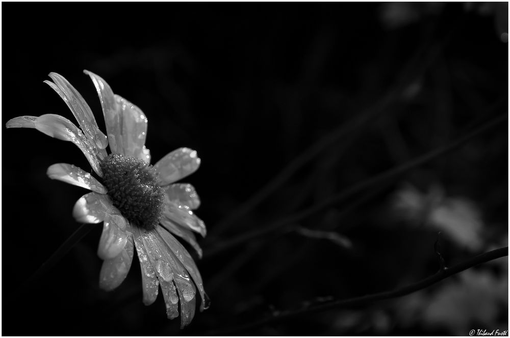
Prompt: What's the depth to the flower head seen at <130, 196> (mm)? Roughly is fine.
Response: About 132 mm

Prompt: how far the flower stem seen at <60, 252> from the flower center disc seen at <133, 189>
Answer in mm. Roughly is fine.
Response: About 18 mm

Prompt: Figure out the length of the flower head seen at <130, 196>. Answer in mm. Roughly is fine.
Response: About 47 mm

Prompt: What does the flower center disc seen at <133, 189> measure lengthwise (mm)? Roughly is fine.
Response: About 15 mm

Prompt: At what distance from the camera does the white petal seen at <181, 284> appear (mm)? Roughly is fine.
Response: About 127 mm

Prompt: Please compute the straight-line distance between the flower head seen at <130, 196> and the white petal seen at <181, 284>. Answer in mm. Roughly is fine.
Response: About 18 mm

